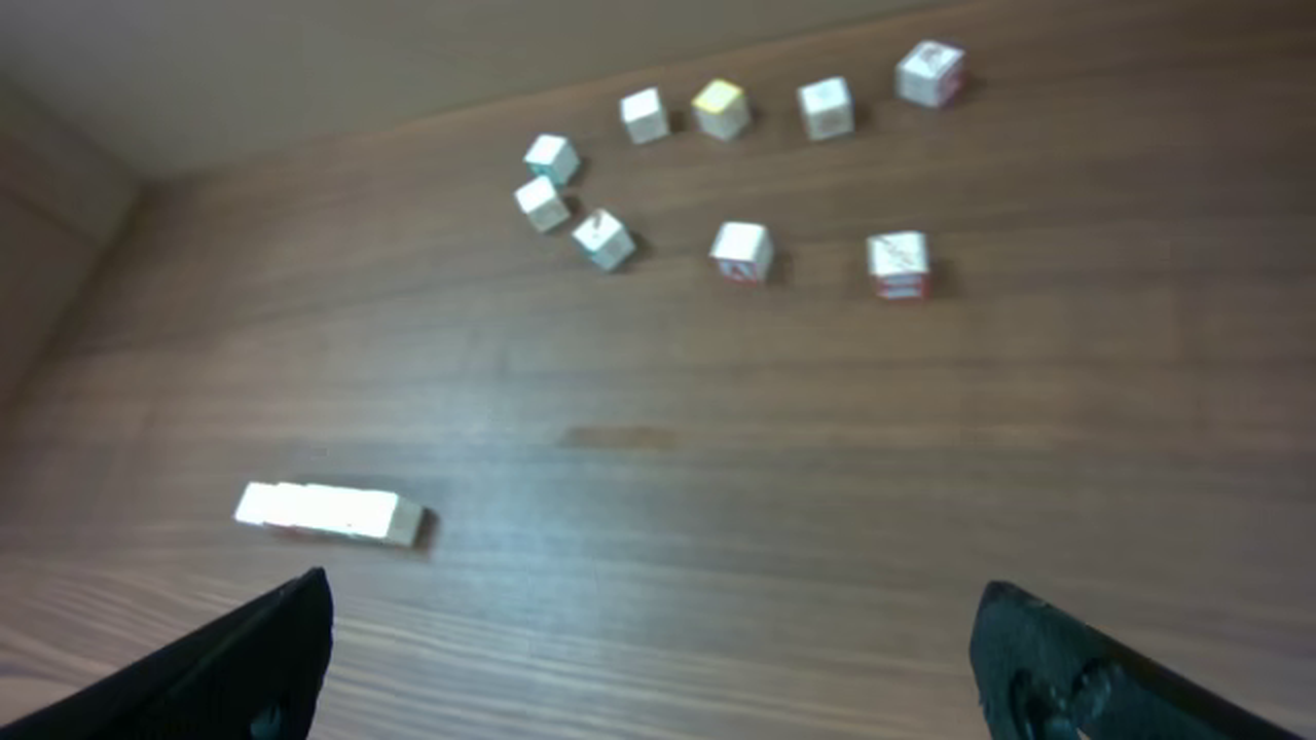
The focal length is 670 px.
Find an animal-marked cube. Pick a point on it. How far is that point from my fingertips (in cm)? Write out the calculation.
Where the fingertips would meet: pixel (650, 614), depth: about 9.5 cm
Animal-marked cube: pixel (930, 72), depth: about 47.0 cm
Ahead = object depth - fingertip depth = 47.0 - 9.5 = 37.5 cm
Right of the fingertips: about 19.8 cm
Down from the fingertips: about -24.5 cm
Distance = sqrt(ahead^2 + right^2 + down^2) = sqrt(37.5^2 + 19.8^2 + (-24.5)^2) = 49.0 cm
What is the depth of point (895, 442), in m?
0.39
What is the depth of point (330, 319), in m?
0.62
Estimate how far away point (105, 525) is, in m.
0.60
